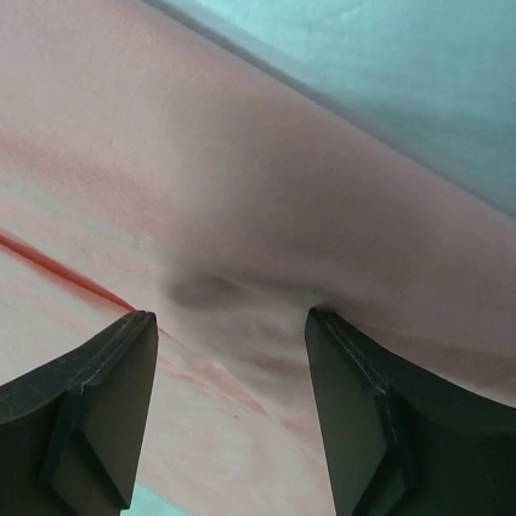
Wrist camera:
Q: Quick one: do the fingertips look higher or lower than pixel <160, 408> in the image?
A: higher
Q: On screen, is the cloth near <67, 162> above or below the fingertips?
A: above
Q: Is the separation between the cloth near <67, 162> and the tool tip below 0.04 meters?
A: no
